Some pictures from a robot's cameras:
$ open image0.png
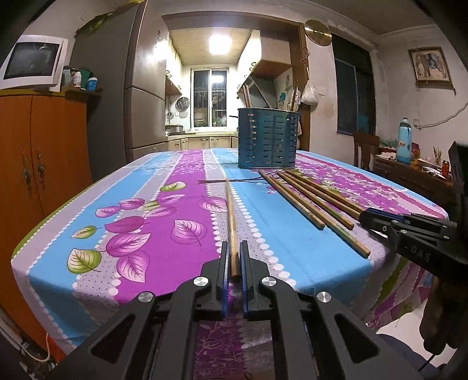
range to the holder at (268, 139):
385 mm
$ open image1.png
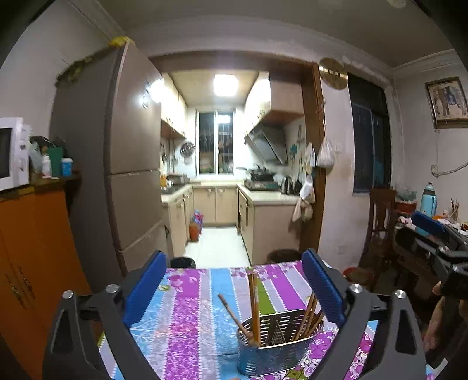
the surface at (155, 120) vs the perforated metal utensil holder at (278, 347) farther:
the surface at (155, 120)
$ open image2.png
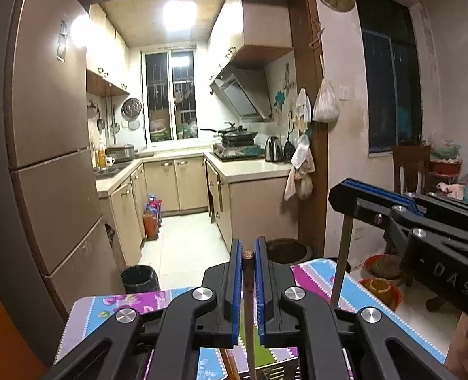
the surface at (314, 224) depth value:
1649 mm
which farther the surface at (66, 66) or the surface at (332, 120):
the surface at (332, 120)
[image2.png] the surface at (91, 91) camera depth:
2256 mm
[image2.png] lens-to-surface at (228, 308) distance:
78 mm
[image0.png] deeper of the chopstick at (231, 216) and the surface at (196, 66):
the surface at (196, 66)
